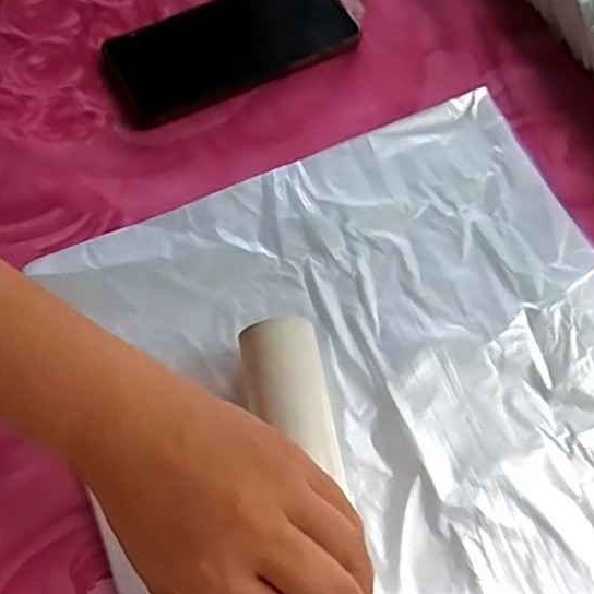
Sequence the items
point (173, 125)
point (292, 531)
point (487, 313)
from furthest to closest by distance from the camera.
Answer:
1. point (173, 125)
2. point (487, 313)
3. point (292, 531)

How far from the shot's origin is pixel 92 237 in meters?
0.375

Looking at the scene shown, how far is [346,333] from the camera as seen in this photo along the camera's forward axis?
35.1 centimetres

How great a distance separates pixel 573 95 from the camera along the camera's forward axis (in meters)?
0.426

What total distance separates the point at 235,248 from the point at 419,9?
0.224m

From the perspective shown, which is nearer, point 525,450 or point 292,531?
point 292,531

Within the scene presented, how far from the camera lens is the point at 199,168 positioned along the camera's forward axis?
1.291ft

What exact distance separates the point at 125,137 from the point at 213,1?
119mm

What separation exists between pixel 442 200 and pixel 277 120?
0.380 ft

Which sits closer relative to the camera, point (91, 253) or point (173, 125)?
point (91, 253)

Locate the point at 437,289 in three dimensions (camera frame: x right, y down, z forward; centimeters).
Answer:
(7.8, -0.4, 36.2)

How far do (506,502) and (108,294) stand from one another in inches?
9.25

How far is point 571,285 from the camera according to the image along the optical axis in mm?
363

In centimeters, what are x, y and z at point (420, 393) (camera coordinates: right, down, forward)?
(6.4, 5.0, 33.8)

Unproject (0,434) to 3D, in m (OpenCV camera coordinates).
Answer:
(-0.154, 0.071, 0.326)

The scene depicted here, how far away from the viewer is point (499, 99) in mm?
420

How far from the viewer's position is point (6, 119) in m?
0.403

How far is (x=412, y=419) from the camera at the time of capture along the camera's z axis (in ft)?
1.087

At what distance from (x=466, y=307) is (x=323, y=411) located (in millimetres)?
106

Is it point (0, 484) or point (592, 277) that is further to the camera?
point (592, 277)

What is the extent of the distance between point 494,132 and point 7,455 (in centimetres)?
33.6

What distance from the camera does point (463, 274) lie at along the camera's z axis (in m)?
0.366

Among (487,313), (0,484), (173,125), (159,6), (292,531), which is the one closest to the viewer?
(292,531)
